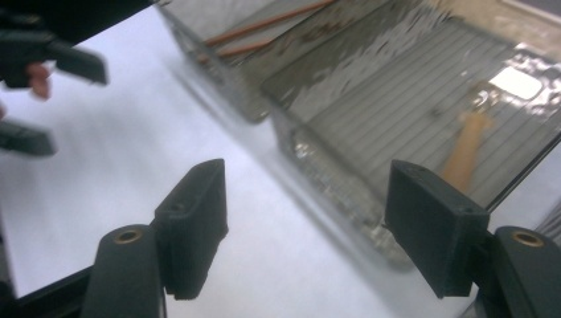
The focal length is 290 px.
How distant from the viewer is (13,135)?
16.9cm

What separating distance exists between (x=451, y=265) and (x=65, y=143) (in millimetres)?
365

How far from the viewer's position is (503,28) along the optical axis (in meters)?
0.292

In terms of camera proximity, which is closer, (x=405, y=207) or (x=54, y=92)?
(x=405, y=207)

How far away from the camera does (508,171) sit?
0.224 metres

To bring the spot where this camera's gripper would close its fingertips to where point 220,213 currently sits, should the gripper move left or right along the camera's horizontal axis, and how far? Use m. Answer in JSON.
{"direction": "left", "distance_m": 0.028}

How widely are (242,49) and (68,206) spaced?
9.43 inches

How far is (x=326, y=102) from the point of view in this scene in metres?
0.277

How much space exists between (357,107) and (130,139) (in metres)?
0.234

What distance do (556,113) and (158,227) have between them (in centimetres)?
32.3

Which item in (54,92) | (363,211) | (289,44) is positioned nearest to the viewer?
(363,211)

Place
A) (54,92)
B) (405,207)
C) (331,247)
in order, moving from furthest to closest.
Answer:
1. (54,92)
2. (331,247)
3. (405,207)

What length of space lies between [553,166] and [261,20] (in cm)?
33.2

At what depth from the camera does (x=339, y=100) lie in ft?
0.930

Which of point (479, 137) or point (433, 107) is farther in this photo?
point (433, 107)

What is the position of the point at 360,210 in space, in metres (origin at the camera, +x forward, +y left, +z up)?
(0.192, -0.054, -0.034)

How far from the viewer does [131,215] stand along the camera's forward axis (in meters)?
0.254

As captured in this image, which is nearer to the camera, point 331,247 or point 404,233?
point 404,233

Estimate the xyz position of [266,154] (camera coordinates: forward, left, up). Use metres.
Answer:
(0.267, 0.012, 0.004)

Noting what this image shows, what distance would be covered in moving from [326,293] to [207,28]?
31.8cm

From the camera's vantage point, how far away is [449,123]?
0.255 m

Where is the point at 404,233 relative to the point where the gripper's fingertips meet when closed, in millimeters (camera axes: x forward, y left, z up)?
(-23, -30, -17)

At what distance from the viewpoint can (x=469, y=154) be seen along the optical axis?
237 millimetres

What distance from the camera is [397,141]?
25.3 cm

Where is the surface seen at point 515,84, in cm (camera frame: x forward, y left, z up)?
(26.5, -21.9, 7.0)

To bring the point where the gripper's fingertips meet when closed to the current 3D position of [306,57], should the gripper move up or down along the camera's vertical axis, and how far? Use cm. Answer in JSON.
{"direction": "up", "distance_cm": 8.2}

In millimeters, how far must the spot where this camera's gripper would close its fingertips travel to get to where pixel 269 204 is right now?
134
